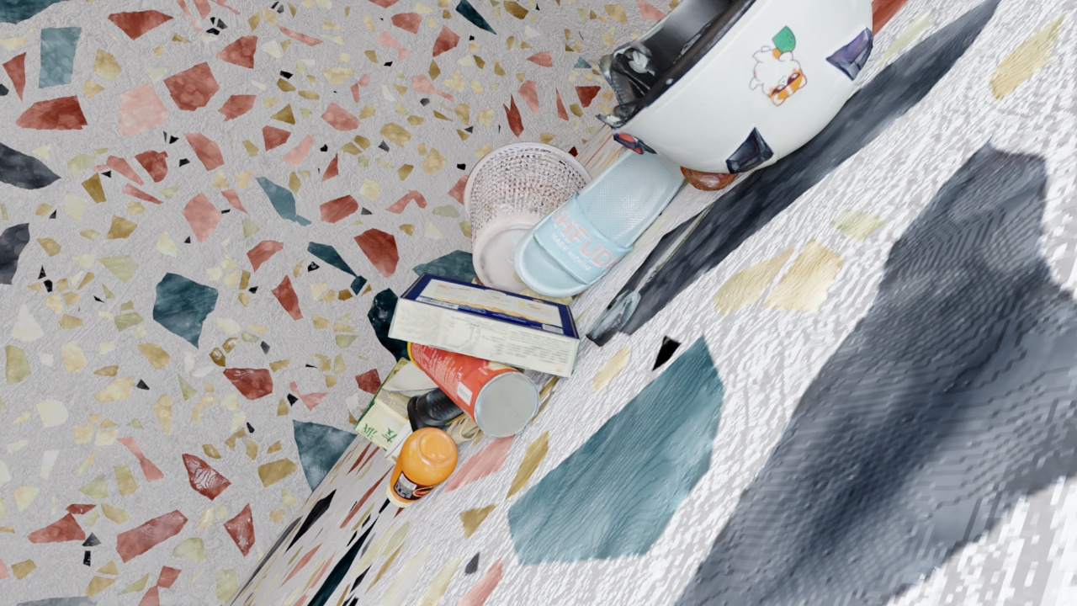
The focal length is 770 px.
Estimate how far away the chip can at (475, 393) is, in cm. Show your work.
Edges: (410, 342), (509, 436)
True size across the line of sight ~ 14.6 cm
Apparent size = sqrt((509 - 410)**2 + (436 - 342)**2) = 137 px
Distance = focal length * true size / apparent size = 770 * 14.6 / 137 = 82.1 cm
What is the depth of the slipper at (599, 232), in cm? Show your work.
Edges: (526, 285), (673, 165)
True size across the line of sight ~ 22.7 cm
Apparent size = sqrt((673 - 526)**2 + (285 - 165)**2) = 190 px
Distance = focal length * true size / apparent size = 770 * 22.7 / 190 = 92.0 cm
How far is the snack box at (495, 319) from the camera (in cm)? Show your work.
Edges: (396, 304), (579, 345)
True size across the line of sight ~ 20.0 cm
Apparent size = sqrt((579 - 396)**2 + (345 - 304)**2) = 188 px
Distance = focal length * true size / apparent size = 770 * 20.0 / 188 = 81.9 cm
